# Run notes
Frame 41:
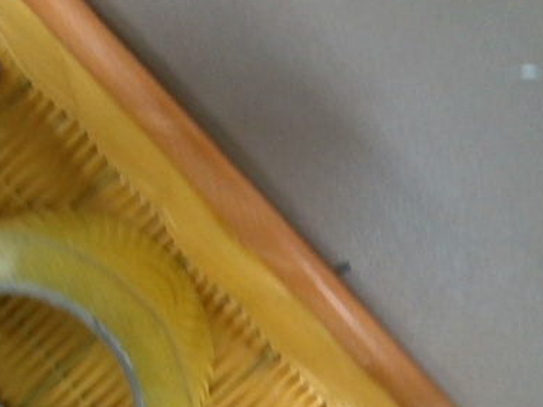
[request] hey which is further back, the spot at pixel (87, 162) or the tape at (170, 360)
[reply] The spot at pixel (87, 162)
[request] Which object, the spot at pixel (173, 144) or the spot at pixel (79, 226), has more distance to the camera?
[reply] The spot at pixel (79, 226)
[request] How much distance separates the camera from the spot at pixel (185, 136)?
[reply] 5.2 inches
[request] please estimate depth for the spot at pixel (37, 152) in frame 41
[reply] 7.5 inches
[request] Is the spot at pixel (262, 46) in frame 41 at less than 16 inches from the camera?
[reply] Yep
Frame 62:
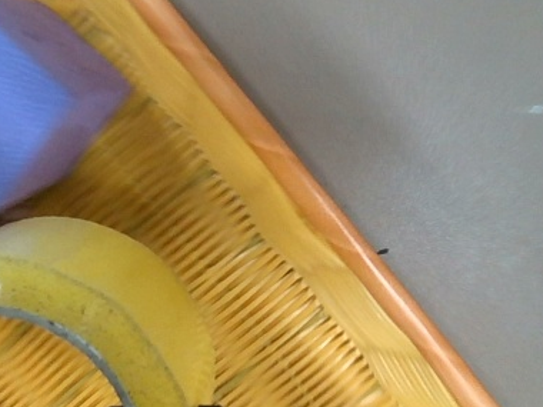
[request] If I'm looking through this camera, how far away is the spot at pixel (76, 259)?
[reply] 5.5 inches
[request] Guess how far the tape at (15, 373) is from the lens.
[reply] 11.1 inches
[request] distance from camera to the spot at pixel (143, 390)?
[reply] 5.4 inches
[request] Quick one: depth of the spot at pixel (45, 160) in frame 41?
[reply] 7.5 inches
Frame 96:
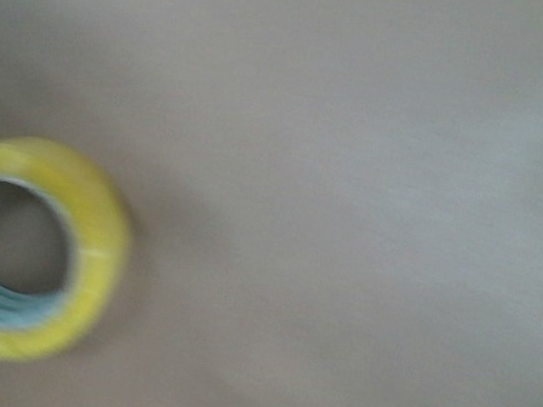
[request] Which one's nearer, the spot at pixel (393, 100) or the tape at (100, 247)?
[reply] The tape at (100, 247)
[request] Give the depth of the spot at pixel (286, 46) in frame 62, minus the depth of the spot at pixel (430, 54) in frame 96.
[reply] -1.9 inches
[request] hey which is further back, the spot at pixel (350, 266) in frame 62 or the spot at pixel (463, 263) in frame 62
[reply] The spot at pixel (463, 263) in frame 62
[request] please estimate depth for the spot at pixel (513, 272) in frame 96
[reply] 12.7 inches
